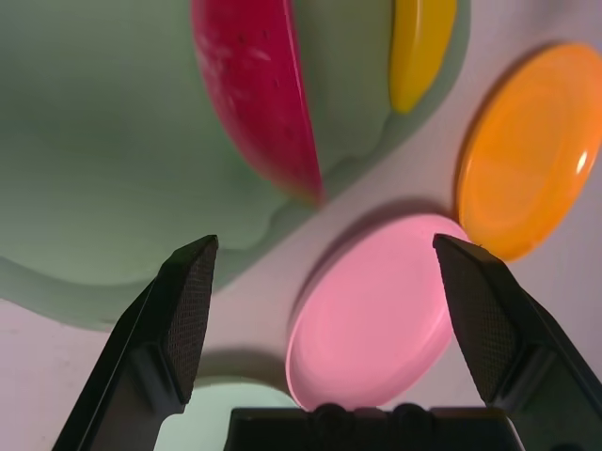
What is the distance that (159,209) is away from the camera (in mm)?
202

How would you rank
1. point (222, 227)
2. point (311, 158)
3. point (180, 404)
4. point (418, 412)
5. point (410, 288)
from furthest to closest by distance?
1. point (410, 288)
2. point (222, 227)
3. point (311, 158)
4. point (180, 404)
5. point (418, 412)

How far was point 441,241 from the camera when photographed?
12.1 centimetres

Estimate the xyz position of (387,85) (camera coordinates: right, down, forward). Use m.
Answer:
(0.058, -0.088, 0.233)

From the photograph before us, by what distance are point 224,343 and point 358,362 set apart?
0.386 ft

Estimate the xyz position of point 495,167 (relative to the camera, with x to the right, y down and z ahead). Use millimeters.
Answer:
(165, -48, 304)

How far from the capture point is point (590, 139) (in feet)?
1.112

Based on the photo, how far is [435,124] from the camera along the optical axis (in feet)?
0.857

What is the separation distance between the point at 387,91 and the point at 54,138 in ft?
0.614

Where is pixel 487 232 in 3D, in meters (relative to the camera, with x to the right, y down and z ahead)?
(0.172, 0.006, 0.330)

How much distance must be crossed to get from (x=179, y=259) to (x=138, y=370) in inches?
1.32

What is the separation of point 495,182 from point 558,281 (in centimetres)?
19.8

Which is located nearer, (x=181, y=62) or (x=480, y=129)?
(x=181, y=62)

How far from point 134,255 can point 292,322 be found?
119mm

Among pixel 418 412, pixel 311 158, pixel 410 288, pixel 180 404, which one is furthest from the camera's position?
pixel 410 288

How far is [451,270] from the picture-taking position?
0.113m

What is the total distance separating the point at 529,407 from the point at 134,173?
0.186 meters

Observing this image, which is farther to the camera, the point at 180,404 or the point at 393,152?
the point at 393,152

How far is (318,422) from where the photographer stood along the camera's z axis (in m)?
0.062

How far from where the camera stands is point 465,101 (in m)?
0.265

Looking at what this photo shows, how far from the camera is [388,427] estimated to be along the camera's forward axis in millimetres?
61

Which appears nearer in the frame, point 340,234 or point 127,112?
point 127,112

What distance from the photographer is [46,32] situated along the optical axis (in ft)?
0.513
